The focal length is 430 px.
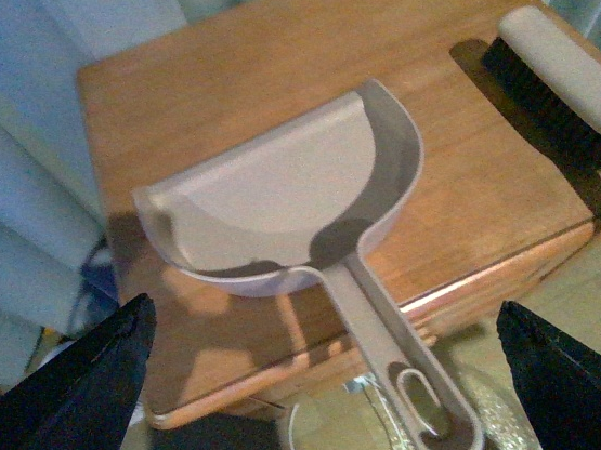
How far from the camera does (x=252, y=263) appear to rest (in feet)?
1.132

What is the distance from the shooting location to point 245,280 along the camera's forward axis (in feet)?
0.886

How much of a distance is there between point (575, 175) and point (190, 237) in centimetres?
31.3

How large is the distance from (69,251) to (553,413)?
0.602 metres

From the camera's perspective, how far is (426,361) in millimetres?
217

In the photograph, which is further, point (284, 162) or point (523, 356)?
point (284, 162)

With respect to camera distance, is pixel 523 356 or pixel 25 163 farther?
pixel 25 163

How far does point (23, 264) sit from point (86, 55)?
1.051 ft

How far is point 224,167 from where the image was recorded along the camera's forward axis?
1.267 ft

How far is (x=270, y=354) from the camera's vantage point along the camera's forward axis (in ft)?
1.026

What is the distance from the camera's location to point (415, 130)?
316 mm

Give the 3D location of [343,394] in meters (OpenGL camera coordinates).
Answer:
(0.076, -0.301, -0.770)

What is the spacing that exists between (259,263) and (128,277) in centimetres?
11.1

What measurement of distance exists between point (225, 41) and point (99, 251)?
0.349 meters

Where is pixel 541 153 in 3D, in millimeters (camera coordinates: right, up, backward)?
(197, 59, -356)

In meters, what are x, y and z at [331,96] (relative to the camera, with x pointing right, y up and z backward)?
(0.029, 0.122, -0.410)

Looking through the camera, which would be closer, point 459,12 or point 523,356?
point 523,356

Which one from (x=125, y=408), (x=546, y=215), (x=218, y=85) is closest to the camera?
(x=125, y=408)

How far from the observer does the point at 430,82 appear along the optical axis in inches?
15.89

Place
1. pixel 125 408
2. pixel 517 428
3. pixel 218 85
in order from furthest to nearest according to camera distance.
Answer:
pixel 517 428
pixel 218 85
pixel 125 408

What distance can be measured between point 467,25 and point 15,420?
18.94 inches

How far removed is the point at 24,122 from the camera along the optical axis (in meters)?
0.492

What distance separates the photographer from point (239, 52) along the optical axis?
45.4 cm
